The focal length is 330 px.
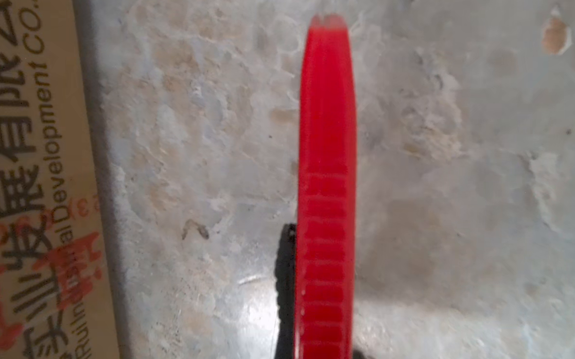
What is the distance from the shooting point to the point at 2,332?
0.10 metres

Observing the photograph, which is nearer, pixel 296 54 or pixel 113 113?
pixel 296 54

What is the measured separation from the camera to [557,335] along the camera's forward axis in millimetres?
102

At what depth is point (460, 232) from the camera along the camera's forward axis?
0.10 meters

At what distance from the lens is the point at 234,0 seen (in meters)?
0.11

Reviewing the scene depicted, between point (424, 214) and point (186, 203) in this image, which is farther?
point (186, 203)

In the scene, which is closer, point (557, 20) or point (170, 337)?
point (557, 20)

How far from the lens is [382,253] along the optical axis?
112mm

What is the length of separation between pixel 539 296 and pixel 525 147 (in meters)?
0.05

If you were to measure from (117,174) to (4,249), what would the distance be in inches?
1.67

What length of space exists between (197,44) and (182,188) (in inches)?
1.91

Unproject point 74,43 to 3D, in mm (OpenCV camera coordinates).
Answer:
(-73, -44, 120)

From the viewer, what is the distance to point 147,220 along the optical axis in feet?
0.44

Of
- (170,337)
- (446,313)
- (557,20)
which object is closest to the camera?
(557,20)

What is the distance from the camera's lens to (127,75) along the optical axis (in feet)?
0.41

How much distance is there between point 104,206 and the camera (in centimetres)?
13.7

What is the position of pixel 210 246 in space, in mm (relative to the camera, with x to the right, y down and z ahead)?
(-29, 24, 128)

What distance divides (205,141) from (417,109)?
0.244ft

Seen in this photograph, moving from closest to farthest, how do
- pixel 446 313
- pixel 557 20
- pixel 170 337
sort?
1. pixel 557 20
2. pixel 446 313
3. pixel 170 337

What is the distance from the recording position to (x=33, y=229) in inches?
4.21

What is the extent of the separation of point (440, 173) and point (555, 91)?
0.130ft

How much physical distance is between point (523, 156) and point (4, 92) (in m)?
0.15

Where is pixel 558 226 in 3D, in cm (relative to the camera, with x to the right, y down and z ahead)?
(8.7, 1.4, 9.7)
